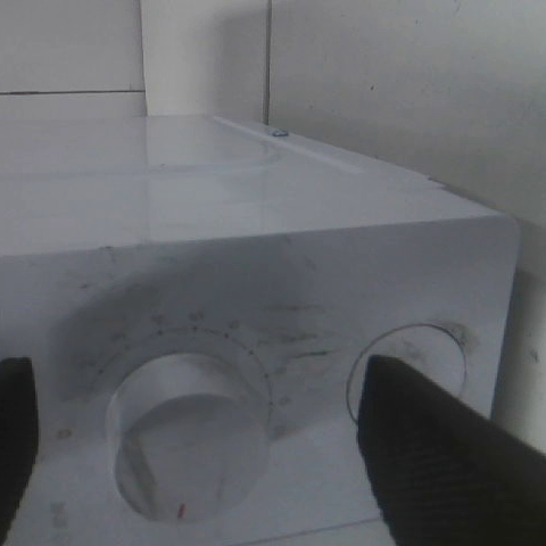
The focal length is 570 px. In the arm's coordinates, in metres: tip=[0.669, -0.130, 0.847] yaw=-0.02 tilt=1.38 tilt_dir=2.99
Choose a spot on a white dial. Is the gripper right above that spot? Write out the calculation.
White dial: pixel (189, 425)
Going straight down, the gripper lands at: (196, 398)
Gap right in the image: about -0.004 m
Gap up in the image: about -0.009 m
Image right, in the arm's axes = (cos(yaw), sin(yaw)) = (cos(-0.02), sin(-0.02)) = (1.000, -0.020)
Image up, in the arm's axes = (-sin(yaw), cos(yaw)) = (0.020, 1.000)
Move = gap right * image right + gap up * image up = -0.004 * (1.000, -0.020) + (-0.009) * (0.020, 1.000) = (-0.004, -0.009) m
New position = tip + move = (0.669, -0.130) + (-0.004, -0.009) = (0.665, -0.139) m
Length of the move = sqrt((-0.004)^2 + (-0.009)^2) = 0.010 m
Lined up (within 0.02 m)? 0.010 < 0.02, so yes
